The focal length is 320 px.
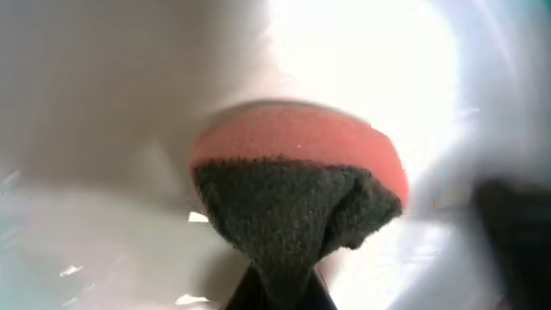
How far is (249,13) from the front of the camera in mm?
78

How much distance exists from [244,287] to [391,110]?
6.7 centimetres

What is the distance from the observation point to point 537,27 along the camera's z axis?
0.10m

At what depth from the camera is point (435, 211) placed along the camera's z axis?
11.6 cm

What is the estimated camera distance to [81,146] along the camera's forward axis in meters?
0.08

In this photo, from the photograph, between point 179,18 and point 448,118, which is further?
point 448,118

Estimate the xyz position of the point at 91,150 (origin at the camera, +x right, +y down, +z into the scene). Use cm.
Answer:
(-5.0, -0.1, 8.5)

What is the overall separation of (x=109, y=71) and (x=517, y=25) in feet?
0.40

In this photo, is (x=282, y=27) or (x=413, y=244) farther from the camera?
(x=413, y=244)

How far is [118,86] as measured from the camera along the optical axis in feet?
0.26

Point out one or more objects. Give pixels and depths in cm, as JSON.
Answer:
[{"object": "pale blue plate", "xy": [375, 51], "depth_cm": 8.8}]

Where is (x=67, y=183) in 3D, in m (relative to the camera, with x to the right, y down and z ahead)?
(-0.058, 0.008, 0.087)

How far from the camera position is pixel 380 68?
0.295ft

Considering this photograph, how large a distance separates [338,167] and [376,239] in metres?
0.04

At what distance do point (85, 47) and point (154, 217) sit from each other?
51 millimetres

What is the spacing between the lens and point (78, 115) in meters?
0.08

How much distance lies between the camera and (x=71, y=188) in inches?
3.47

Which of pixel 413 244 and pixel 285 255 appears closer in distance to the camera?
pixel 285 255
